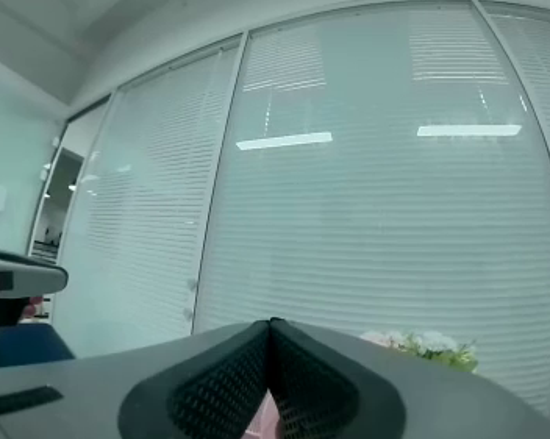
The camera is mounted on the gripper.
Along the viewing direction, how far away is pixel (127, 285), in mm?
About 855 mm.

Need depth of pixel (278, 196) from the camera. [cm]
About 71.4 cm.

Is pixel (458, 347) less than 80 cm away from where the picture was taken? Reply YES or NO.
YES.

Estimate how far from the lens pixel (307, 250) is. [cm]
About 64.4 cm.

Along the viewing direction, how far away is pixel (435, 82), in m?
About 0.615 m.

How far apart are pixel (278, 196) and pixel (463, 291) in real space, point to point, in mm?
About 561 mm.

